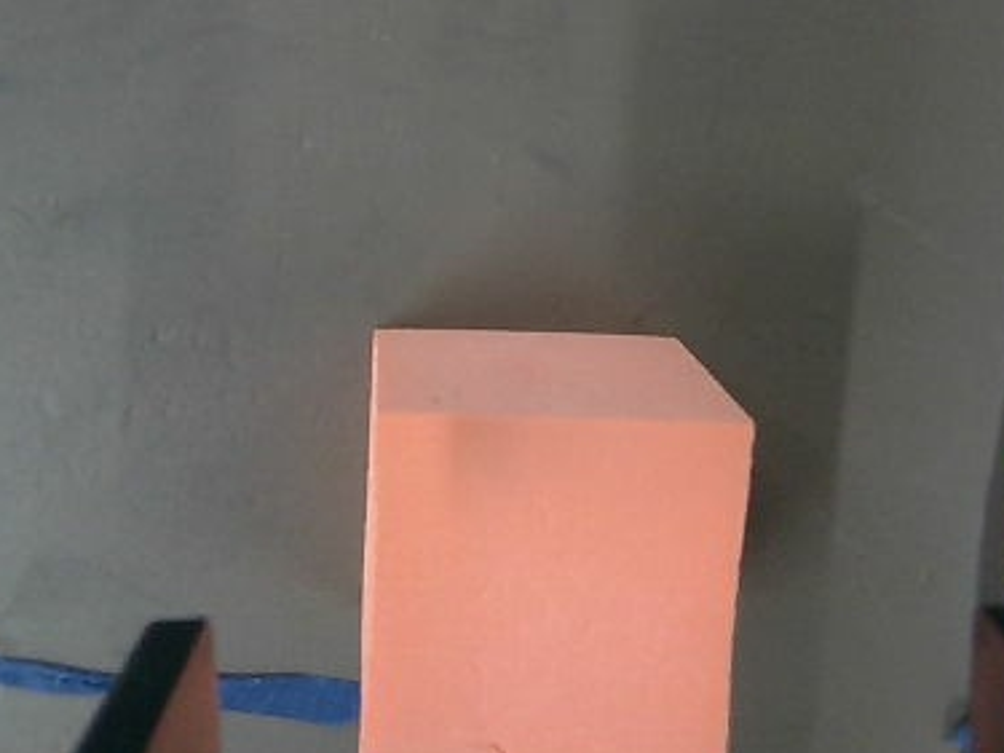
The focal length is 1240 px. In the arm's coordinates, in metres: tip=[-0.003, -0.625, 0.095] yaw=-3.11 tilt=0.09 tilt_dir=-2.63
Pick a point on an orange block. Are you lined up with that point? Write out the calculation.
Orange block: pixel (555, 472)
Going straight down, the gripper lands at: (552, 547)
Gap right in the picture ≈ 0.000 m
Gap up in the picture ≈ 0.013 m
Picture right, in the arm's axes = (cos(yaw), sin(yaw)) = (cos(-3.11), sin(-3.11)) = (-1.000, -0.032)
Picture up, in the arm's axes = (-sin(yaw), cos(yaw)) = (0.032, -1.000)
Move = gap right * picture right + gap up * picture up = 0.000 * (-1.000, -0.032) + 0.013 * (0.032, -1.000) = (0.000, -0.013) m
Goal = tip + move = (-0.003, -0.625) + (0.000, -0.013) = (-0.003, -0.638) m
Distance to move = sqrt(0.000^2 + (-0.013)^2) = 0.013 m
Lined up (within 0.02 m)? 0.013 < 0.02, so yes
